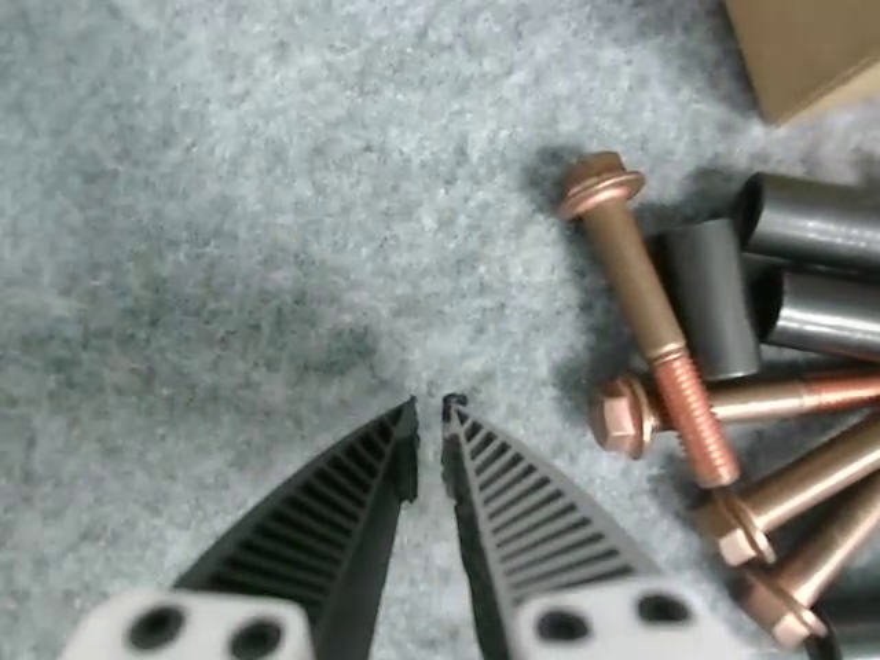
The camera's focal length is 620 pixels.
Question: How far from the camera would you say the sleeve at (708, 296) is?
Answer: Approximately 135 millimeters.

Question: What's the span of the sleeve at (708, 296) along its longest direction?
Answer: 34 millimeters, roughly.

